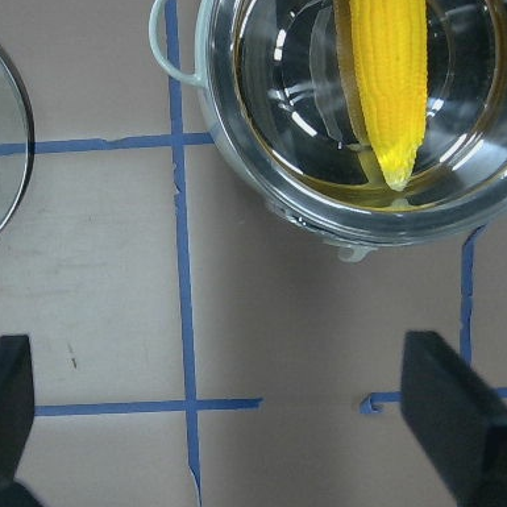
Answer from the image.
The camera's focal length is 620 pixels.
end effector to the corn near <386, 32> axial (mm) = 268
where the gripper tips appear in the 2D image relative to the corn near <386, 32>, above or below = below
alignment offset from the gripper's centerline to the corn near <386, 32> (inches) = 4.8 to the right, 3.8 up
